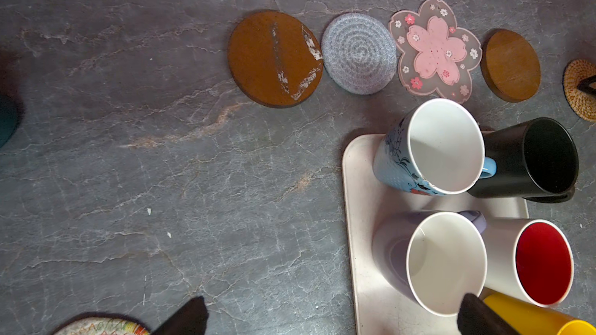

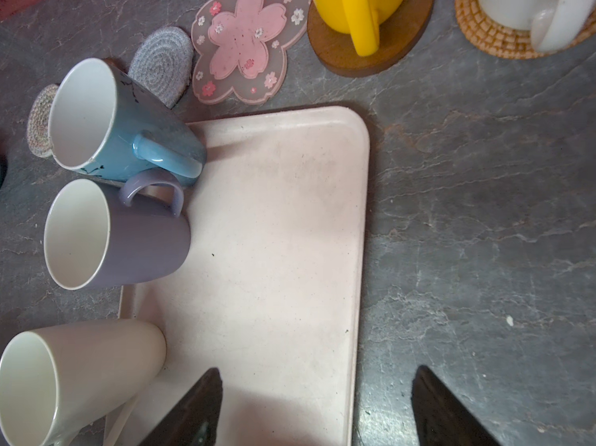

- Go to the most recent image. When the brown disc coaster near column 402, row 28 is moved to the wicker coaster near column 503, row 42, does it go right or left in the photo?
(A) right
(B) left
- (A) right
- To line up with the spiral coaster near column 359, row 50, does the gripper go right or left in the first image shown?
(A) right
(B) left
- (A) right
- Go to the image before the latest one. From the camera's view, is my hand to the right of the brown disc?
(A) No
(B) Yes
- (B) Yes
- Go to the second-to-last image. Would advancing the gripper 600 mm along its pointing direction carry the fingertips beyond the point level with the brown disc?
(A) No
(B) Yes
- (B) Yes
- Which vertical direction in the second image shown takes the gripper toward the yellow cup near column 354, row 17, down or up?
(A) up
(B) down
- (A) up
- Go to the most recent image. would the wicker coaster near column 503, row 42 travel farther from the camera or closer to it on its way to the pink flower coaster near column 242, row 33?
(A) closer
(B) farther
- (B) farther
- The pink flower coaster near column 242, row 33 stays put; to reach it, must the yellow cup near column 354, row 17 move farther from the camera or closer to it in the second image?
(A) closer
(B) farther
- (B) farther
